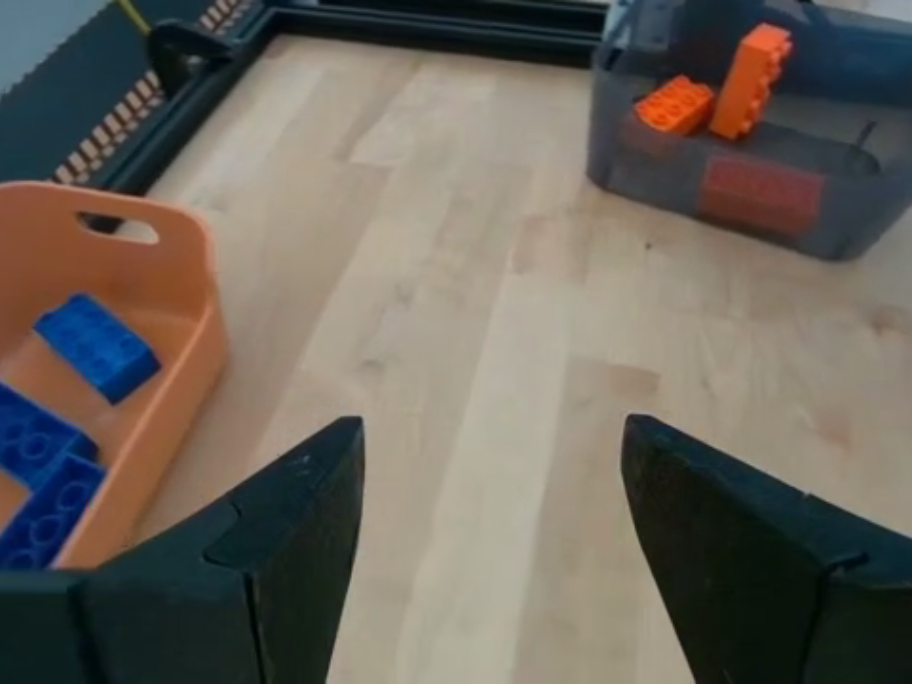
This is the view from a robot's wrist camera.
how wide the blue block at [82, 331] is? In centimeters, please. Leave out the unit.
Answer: 3.1
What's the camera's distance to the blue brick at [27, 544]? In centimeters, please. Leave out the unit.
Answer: 25.8
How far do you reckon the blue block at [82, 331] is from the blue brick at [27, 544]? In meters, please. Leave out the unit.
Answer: 0.113
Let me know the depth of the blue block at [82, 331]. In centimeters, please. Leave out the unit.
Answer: 32.2
